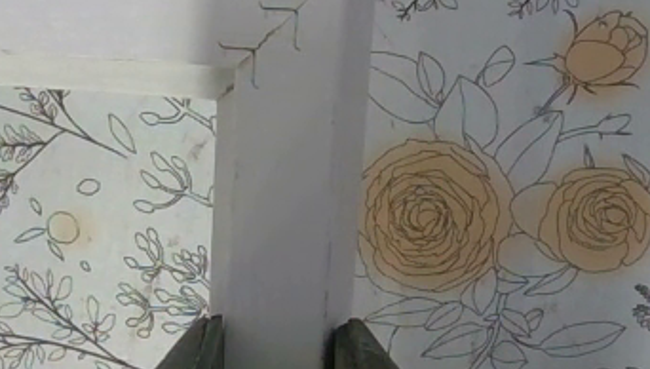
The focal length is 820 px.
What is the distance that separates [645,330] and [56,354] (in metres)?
0.16

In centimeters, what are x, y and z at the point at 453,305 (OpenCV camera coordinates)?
(3.2, 3.1, 21.0)

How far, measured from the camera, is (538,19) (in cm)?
19.8

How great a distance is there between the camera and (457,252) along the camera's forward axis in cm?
20.8

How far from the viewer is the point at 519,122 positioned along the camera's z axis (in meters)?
0.20

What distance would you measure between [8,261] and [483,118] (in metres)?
0.13

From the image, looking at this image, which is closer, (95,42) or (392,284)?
(95,42)

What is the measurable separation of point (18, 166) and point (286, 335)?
0.11 m

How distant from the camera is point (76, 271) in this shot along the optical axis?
0.720 feet

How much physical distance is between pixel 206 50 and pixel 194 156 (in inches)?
3.04

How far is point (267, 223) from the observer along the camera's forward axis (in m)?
0.14

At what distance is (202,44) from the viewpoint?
0.449ft

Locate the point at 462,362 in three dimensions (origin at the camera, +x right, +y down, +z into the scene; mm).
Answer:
(35, 46, 212)

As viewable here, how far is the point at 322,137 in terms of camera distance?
136 mm

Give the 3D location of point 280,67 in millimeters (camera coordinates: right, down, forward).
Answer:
(-8, -19, 136)

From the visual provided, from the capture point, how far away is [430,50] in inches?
7.93

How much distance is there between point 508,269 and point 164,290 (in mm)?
90

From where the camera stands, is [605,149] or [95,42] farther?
[605,149]

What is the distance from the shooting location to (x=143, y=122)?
211mm
